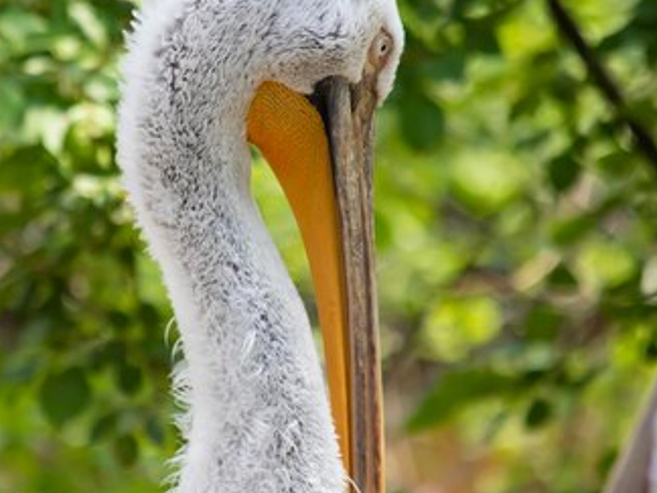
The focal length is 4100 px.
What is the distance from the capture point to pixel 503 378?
9.22 metres

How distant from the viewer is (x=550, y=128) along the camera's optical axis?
9.97m

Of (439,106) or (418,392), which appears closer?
(439,106)

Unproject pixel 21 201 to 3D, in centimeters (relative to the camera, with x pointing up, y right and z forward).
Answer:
(10, -72, 958)

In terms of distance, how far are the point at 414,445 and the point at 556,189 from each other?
8.43 m

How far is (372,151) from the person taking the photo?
23.4 ft

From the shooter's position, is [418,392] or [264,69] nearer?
[264,69]

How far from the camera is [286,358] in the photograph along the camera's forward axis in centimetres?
661

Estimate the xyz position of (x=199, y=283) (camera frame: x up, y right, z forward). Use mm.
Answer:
(-60, -211, 6714)

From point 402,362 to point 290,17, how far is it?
6.60 meters

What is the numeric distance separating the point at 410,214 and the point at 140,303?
2745 millimetres

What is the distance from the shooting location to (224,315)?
6645mm

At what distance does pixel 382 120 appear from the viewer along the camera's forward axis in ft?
35.7

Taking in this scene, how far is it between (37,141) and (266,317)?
6.53 ft

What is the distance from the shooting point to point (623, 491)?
5890 millimetres

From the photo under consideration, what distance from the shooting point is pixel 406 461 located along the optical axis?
17181 millimetres

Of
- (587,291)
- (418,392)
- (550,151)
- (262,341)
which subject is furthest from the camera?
(418,392)

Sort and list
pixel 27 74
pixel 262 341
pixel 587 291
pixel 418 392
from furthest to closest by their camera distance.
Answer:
1. pixel 418 392
2. pixel 587 291
3. pixel 27 74
4. pixel 262 341

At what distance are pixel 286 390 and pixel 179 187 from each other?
423 millimetres

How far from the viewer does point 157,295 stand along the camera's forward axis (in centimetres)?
1096

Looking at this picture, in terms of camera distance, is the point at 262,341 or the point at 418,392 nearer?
the point at 262,341

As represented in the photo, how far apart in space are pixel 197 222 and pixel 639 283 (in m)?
2.99

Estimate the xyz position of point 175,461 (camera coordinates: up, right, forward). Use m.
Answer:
(-0.36, -0.26, 6.88)
